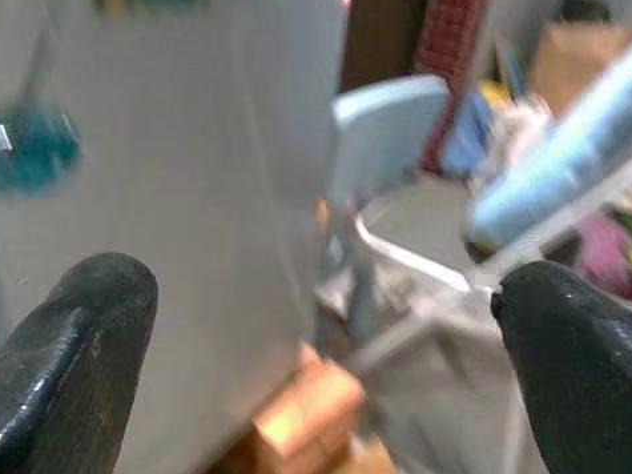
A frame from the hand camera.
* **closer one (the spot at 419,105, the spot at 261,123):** The spot at 261,123
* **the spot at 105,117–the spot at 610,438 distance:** 40.5 centimeters
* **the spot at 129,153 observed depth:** 43.7 centimeters
